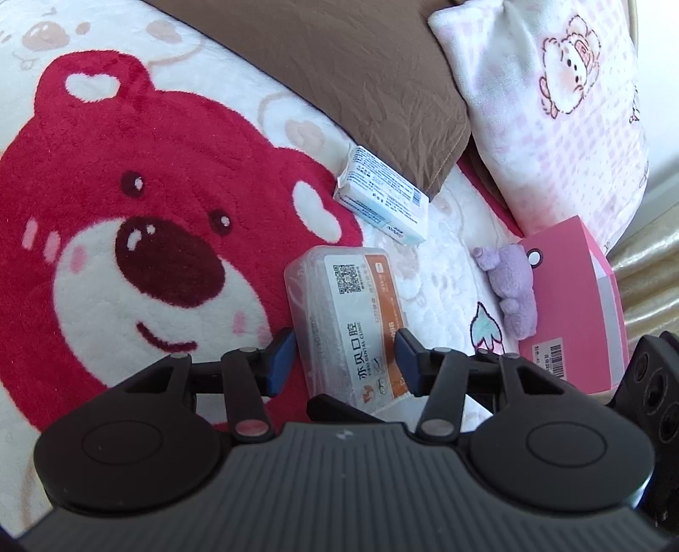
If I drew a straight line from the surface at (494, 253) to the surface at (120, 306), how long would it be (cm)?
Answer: Approximately 30.3cm.
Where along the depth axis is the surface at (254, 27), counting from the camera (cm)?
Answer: Close to 17.6cm.
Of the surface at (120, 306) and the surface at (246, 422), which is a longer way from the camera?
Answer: Looks like the surface at (120, 306).
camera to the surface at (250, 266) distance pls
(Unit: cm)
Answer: Its depth is about 15.3cm.
